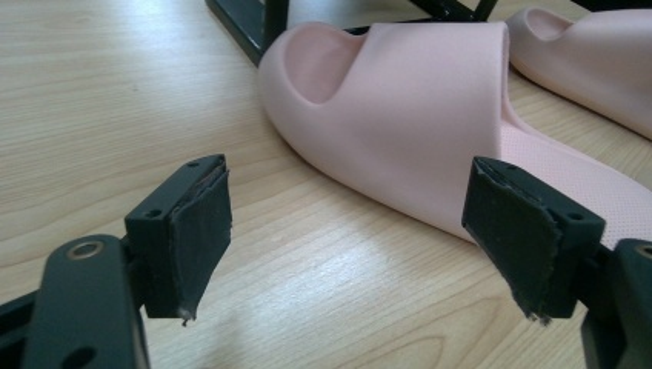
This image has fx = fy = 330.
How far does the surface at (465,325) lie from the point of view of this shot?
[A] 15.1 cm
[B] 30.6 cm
A
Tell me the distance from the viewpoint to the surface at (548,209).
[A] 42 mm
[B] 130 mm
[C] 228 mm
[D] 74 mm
D
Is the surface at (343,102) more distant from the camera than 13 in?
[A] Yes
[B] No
B
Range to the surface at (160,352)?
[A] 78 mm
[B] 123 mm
B
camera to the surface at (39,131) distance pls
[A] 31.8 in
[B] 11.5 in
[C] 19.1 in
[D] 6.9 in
D
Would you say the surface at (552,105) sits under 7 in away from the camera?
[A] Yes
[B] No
B
